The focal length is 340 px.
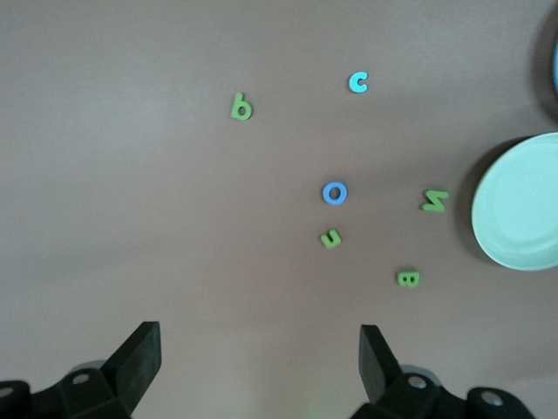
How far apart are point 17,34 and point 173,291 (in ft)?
1.281

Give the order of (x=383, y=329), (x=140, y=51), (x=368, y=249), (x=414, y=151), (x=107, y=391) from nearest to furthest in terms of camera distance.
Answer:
(x=107, y=391) → (x=140, y=51) → (x=414, y=151) → (x=368, y=249) → (x=383, y=329)

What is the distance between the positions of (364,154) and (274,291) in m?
0.246

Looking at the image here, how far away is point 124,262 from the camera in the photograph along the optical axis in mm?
508

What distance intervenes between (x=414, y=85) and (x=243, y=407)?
585 mm

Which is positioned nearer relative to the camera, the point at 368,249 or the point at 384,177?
the point at 384,177

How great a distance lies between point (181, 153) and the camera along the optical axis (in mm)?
462

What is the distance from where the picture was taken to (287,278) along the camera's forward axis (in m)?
0.522

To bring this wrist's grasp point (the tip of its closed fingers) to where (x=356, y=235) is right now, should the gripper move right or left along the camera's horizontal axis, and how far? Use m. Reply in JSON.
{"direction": "right", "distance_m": 0.121}

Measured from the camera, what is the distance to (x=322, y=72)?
43.6 centimetres

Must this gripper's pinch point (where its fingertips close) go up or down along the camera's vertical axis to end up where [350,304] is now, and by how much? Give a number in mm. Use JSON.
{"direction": "down", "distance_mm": 82}

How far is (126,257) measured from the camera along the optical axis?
50.5cm

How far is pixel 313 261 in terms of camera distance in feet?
1.688

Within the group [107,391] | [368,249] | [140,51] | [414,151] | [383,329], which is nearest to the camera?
[107,391]

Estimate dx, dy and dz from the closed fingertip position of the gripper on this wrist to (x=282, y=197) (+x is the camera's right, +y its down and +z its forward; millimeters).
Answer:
(12, -84, 320)

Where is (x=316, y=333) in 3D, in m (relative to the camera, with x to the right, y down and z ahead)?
(0.056, 0.197, 0.552)

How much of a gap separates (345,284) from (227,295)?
0.606 feet

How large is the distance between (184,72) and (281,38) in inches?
5.15

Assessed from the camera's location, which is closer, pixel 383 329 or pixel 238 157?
pixel 238 157

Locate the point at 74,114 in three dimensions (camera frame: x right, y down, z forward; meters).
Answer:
(-0.275, -0.130, 0.444)

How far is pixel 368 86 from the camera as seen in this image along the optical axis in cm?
44.2

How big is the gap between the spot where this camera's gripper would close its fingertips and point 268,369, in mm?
455

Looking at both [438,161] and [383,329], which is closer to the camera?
[438,161]

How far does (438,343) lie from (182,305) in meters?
0.426

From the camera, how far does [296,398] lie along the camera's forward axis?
1.936 ft

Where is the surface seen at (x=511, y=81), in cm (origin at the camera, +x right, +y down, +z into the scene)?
(30.4, -17.4, 44.3)

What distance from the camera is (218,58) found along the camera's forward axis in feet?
1.405
